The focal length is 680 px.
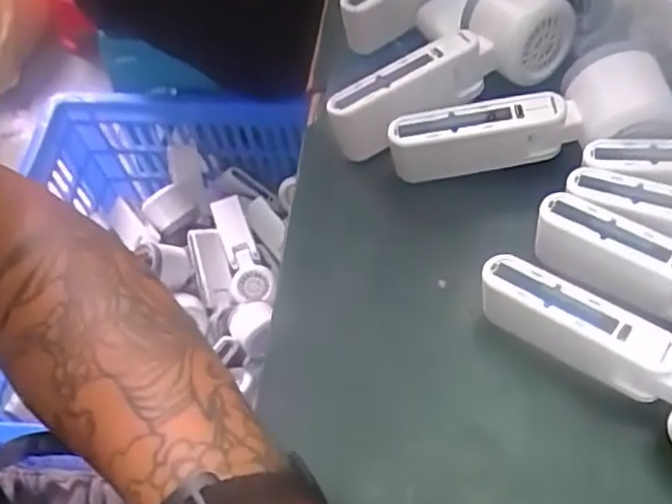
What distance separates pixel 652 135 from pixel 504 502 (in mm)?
216

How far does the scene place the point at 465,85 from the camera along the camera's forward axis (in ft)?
1.38

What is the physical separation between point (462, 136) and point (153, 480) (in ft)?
0.78

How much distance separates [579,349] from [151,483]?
201 mm

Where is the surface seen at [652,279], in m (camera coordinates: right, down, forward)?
(0.157, 0.013, 0.322)

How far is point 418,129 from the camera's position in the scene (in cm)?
39.2

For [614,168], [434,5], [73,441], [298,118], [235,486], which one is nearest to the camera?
[235,486]

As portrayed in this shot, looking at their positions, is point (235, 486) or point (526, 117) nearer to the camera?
point (235, 486)

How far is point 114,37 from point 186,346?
2.343 feet

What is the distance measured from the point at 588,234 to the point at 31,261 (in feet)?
0.87

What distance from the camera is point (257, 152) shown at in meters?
0.96

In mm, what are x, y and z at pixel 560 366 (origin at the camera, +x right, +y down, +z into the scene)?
(117, 60, 341)

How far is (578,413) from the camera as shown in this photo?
1.082 ft

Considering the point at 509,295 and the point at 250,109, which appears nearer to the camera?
the point at 509,295

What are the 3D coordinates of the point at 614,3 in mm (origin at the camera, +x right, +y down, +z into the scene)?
(166, -148, 397)

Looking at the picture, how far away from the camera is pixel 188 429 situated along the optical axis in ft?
0.92

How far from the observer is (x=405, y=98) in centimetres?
39.4

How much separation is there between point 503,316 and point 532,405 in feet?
0.16

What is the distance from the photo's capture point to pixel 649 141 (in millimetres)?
366

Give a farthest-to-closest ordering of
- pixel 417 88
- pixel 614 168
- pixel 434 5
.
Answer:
pixel 434 5, pixel 417 88, pixel 614 168

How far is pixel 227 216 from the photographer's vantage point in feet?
2.96

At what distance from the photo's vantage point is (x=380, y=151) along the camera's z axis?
0.42 m

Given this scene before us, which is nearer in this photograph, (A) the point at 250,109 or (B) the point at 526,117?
(B) the point at 526,117
